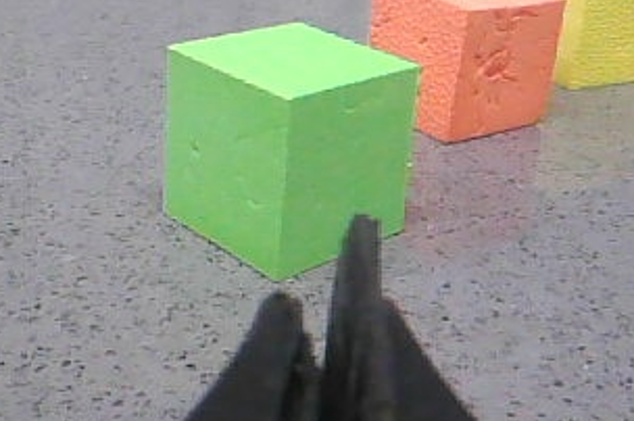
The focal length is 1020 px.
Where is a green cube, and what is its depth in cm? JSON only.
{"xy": [288, 149], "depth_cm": 30.4}
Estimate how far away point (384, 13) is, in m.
0.454
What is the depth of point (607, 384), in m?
0.283
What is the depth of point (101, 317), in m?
0.293
